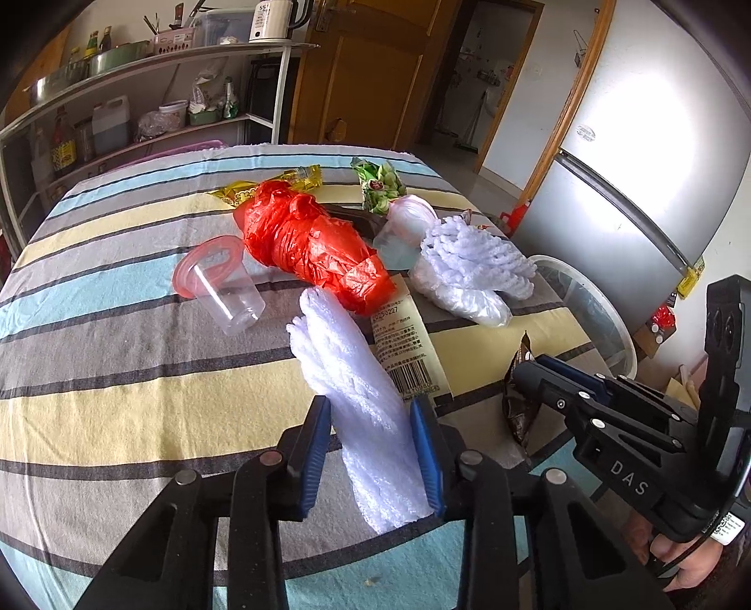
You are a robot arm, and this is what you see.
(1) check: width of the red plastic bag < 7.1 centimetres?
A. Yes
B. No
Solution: A
